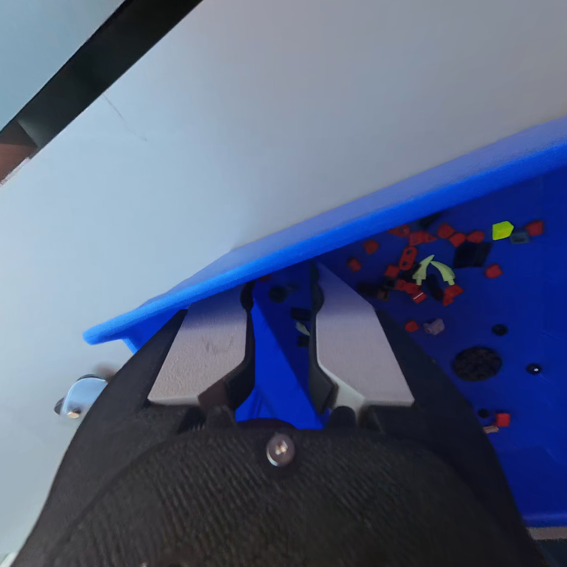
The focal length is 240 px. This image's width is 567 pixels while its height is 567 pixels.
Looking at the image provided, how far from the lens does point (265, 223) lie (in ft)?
0.528

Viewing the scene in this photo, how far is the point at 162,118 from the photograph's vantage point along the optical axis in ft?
0.462

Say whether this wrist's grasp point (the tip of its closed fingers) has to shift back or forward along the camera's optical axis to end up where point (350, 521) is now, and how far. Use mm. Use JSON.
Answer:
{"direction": "back", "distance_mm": 112}

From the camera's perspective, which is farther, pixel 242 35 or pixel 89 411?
pixel 242 35

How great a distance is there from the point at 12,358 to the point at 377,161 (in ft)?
1.279

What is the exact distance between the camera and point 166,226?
0.170 meters

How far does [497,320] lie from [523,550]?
16.7cm

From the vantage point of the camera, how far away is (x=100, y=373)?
245 millimetres

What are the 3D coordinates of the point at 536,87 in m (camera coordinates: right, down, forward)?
(0.123, -0.095, 0.116)

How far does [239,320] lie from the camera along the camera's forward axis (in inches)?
3.46

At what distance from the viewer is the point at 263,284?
17.6 cm

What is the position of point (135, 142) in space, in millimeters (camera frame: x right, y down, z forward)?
(-92, -88, 148)

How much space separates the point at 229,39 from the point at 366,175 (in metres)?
0.100

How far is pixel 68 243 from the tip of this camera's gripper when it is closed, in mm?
170

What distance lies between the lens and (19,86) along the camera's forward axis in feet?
0.464

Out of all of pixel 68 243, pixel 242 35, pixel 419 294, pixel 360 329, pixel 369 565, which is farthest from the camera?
pixel 68 243

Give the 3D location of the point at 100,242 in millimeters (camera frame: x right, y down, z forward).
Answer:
(-139, -31, 181)

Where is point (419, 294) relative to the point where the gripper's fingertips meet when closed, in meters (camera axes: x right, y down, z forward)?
(0.092, 0.022, 0.007)

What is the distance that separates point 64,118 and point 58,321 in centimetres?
17.2

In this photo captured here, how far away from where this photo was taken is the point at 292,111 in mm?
132

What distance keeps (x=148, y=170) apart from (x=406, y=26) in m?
0.159

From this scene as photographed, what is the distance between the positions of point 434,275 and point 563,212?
0.212ft

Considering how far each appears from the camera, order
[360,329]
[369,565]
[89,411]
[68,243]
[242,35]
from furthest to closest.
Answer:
[68,243]
[242,35]
[360,329]
[89,411]
[369,565]

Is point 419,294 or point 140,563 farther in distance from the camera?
point 419,294

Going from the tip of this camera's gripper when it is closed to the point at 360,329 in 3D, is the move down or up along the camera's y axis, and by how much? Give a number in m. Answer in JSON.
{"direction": "down", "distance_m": 0.031}

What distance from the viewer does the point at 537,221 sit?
134 mm

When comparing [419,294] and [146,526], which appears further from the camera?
[419,294]
